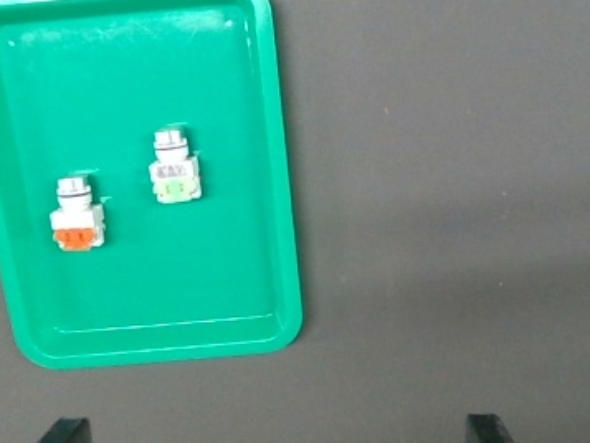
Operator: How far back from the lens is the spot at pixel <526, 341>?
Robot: Approximately 60.9 cm
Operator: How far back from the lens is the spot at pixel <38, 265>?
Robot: Approximately 59.4 cm
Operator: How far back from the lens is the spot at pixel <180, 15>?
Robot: Approximately 53.9 cm
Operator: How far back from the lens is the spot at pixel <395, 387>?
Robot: Approximately 62.5 cm
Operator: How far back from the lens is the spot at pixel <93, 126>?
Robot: Approximately 56.6 cm
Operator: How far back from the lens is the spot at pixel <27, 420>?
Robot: Approximately 64.6 cm
